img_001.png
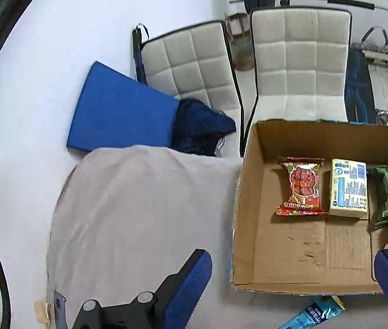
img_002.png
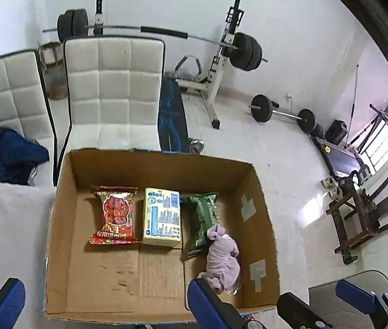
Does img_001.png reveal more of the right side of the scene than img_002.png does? No.
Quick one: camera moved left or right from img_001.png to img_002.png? Right.
